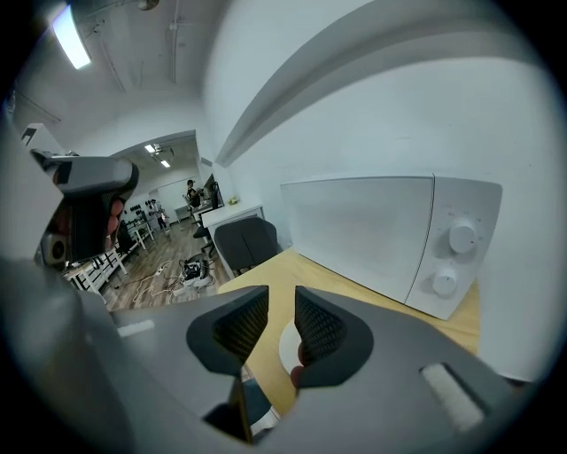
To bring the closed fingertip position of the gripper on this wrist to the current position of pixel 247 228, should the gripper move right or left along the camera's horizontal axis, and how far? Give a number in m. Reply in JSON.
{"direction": "left", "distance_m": 0.220}

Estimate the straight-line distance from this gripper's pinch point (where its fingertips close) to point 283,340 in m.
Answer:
0.19

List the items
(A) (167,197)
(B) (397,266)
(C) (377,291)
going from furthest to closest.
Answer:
(A) (167,197) → (C) (377,291) → (B) (397,266)

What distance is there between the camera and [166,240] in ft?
11.79

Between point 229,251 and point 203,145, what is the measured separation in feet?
6.71

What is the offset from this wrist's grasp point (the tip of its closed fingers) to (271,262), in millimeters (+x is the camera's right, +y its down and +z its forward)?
(-37, 94, 371)

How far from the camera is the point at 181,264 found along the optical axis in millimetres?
1960

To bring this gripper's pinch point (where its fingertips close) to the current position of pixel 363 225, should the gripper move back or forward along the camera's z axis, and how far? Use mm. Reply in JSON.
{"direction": "forward", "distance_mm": 120}

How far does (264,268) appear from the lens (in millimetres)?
457

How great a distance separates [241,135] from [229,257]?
1132 millimetres

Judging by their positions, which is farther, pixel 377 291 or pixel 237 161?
pixel 237 161

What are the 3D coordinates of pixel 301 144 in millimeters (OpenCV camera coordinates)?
(99, -429, 663)

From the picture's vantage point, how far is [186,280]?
4.735ft

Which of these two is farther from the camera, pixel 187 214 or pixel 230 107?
pixel 187 214

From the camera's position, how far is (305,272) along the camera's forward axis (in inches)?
15.56

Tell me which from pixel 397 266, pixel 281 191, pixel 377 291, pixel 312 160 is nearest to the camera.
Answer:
pixel 397 266

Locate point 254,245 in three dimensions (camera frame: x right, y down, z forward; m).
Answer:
(-0.197, 0.152, 0.897)

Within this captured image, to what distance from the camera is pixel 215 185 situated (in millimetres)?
2189

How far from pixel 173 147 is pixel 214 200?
466.9 centimetres

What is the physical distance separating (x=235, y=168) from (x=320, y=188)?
1746 mm

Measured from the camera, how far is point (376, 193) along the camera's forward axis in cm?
18.5

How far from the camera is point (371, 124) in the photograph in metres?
0.36

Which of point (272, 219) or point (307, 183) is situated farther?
point (272, 219)

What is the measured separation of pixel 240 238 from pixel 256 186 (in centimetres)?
69.3

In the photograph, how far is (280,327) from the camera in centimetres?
24.3

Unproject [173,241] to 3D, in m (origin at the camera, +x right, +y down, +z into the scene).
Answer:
(-3.370, 0.572, 3.393)

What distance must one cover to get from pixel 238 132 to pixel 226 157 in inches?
35.26
